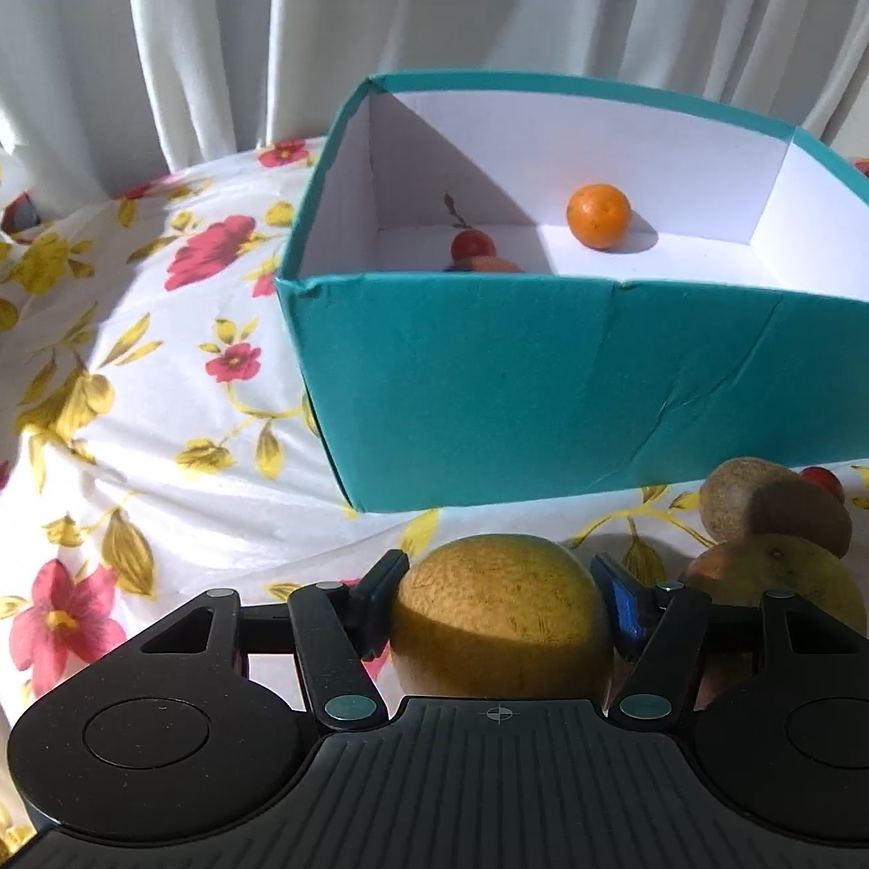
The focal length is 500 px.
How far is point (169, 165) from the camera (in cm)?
33.1
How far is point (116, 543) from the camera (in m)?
0.17
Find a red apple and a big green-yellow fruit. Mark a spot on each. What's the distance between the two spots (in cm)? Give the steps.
Red apple: pixel (471, 242), depth ≈ 26.6 cm
Big green-yellow fruit: pixel (505, 617), depth ≈ 10.1 cm
Difference in the image plane ≈ 14.9 cm
Depth difference = 26.6 - 10.1 = 16.5 cm
Total distance = sqrt(difference in the image plane^2 + depth difference^2) = sqrt(14.9^2 + 16.5^2) = 22.2 cm
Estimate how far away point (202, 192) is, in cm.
33.7
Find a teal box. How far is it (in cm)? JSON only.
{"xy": [772, 312], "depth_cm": 12.0}
